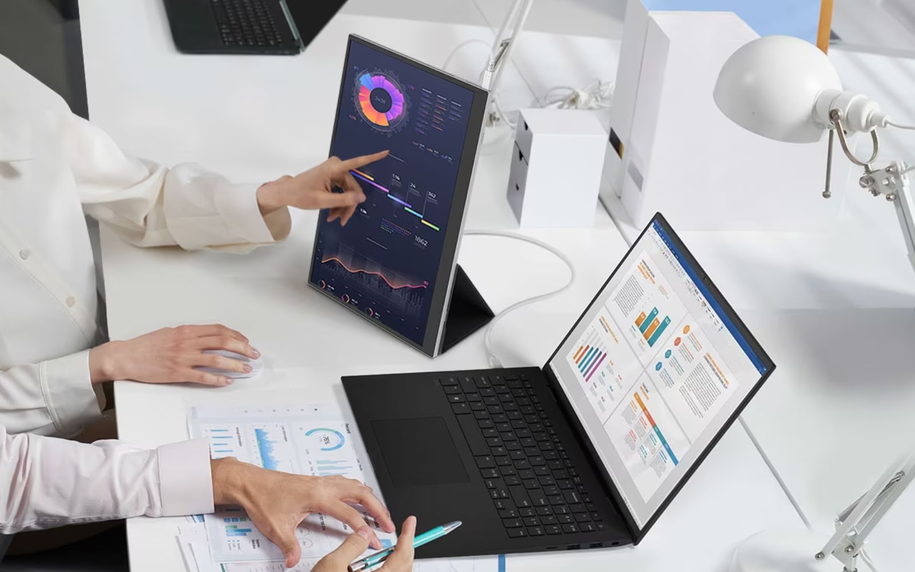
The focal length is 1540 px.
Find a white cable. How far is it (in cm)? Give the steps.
Location: (528, 300)
Edge pixels: (489, 366), (537, 240)
Apparent size = √((537 - 489)² + (366 - 240)²) = 135 px
Actual size ≈ 17.7 cm
Depth = focal length × actual size / apparent size = 1540 × 17.7 / 135 = 201.9 cm
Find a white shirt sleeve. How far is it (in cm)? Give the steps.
Location: (166, 198)
Edge pixels: (68, 159), (281, 240)
Apparent size = √((281 - 68)² + (240 - 159)²) = 228 px
Actual size ≈ 31.1 cm
Depth = focal length × actual size / apparent size = 1540 × 31.1 / 228 = 210.1 cm
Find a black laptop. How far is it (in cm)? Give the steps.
Location: (570, 416)
Edge pixels: (387, 503), (746, 332)
Apparent size = √((746 - 387)² + (503 - 332)²) = 398 px
Actual size ≈ 46.7 cm
Depth = focal length × actual size / apparent size = 1540 × 46.7 / 398 = 180.7 cm
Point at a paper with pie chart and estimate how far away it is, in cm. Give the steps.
Location: (282, 453)
Edge pixels: (273, 409), (282, 559)
Apparent size = √((282 - 273)² + (559 - 409)²) = 150 px
Actual size ≈ 17.7 cm
Depth = focal length × actual size / apparent size = 1540 × 17.7 / 150 = 181.7 cm
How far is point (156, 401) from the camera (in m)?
1.86
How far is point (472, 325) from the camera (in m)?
2.06
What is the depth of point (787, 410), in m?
2.02
